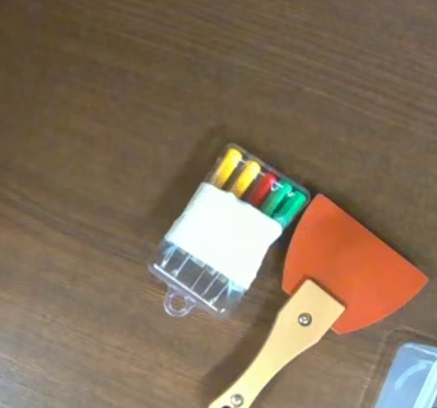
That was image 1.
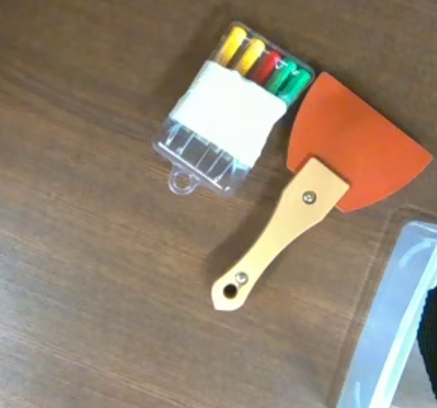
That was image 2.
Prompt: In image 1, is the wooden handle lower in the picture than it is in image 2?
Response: Yes

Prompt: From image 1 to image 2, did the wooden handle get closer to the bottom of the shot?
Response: No

